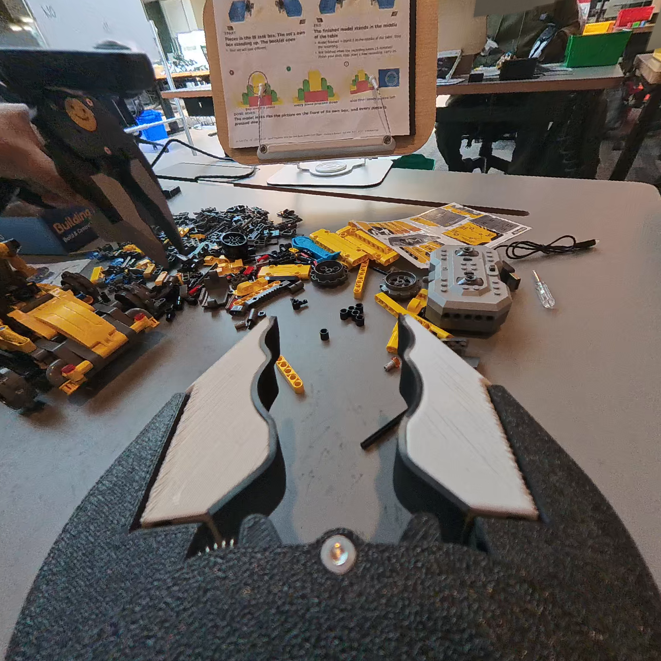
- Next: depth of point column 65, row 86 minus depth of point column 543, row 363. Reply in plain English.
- It's 4.2cm farther away.
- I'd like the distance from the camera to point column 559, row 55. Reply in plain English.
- About 167.5cm.
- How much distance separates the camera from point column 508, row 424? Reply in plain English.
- The camera is 7.9cm from point column 508, row 424.
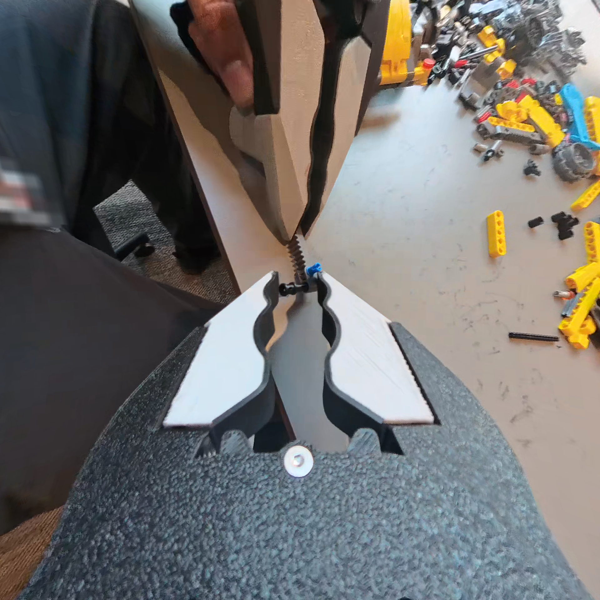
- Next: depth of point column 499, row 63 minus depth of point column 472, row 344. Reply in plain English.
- It's 4.2cm farther away.
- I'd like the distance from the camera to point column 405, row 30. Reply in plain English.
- About 17.1cm.
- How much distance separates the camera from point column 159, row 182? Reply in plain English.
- The camera is 45.3cm from point column 159, row 182.
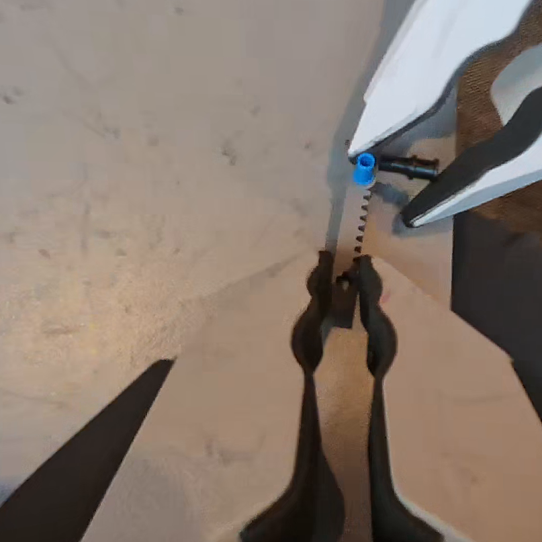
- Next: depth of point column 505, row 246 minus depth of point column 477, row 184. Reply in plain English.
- It's 17.4cm farther away.
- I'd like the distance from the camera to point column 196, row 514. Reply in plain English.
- About 6.9cm.
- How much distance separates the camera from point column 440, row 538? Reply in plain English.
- The camera is 6.2cm from point column 440, row 538.
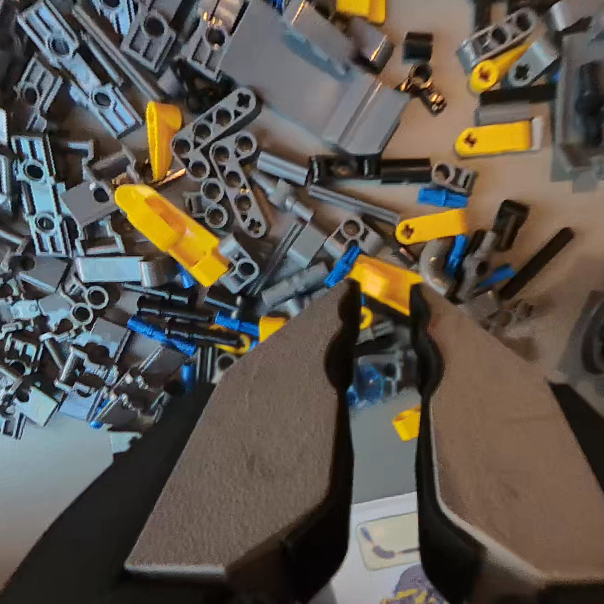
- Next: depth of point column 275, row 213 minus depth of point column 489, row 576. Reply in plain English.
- It's 11.5cm farther away.
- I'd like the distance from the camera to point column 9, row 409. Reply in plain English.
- About 19.5cm.
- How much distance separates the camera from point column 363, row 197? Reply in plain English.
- The camera is 17.0cm from point column 363, row 197.
